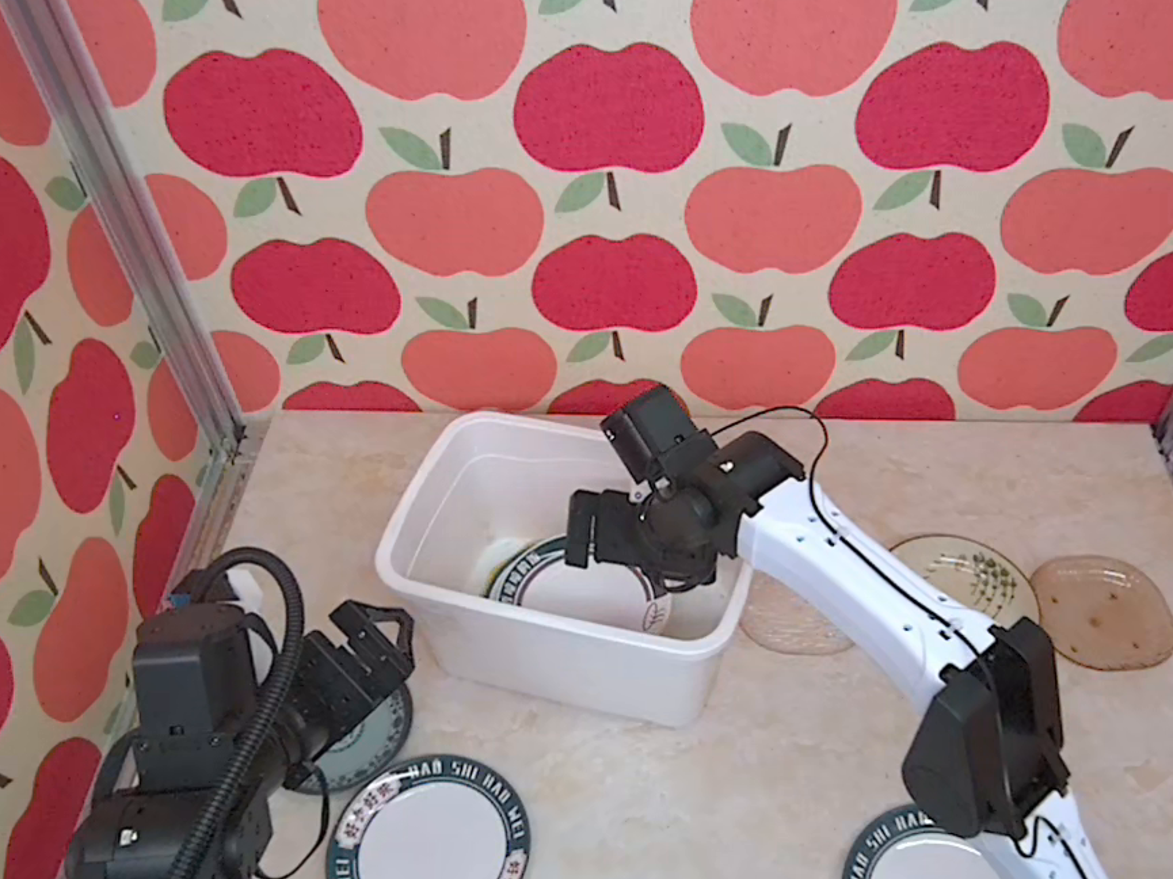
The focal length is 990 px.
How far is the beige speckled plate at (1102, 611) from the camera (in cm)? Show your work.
Edge pixels: (1050, 559), (1155, 663)
Actual span ≈ 14.8 cm
Span in the image = sqrt((1155 - 1050)^2 + (663 - 559)^2) = 148 px
Distance from the camera = focal length * actual span / span in the image = 990 * 14.8 / 148 = 99.0 cm
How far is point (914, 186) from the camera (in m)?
1.04
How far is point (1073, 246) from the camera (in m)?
1.08
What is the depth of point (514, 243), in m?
1.08
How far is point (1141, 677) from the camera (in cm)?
101.7
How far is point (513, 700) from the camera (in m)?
0.99
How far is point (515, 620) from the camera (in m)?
0.85
